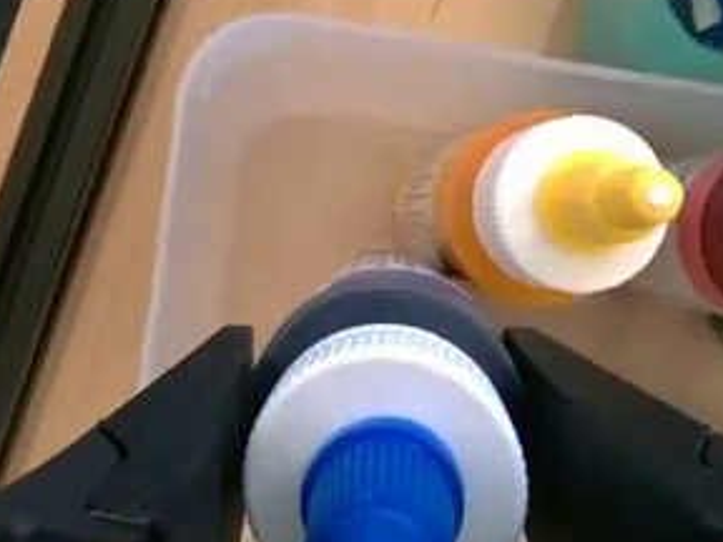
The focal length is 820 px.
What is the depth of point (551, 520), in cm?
8.7
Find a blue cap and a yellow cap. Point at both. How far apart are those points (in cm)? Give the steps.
Blue cap: pixel (382, 488), depth ≈ 7.1 cm
Yellow cap: pixel (606, 196), depth ≈ 10.7 cm
Offset in the image plane ≈ 4.3 cm
Depth offset = 10.7 - 7.1 = 3.6 cm
Distance = sqrt(offset in the image plane^2 + depth offset^2) = sqrt(4.3^2 + 3.6^2) = 5.6 cm
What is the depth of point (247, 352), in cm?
9.7
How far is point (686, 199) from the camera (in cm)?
15.7
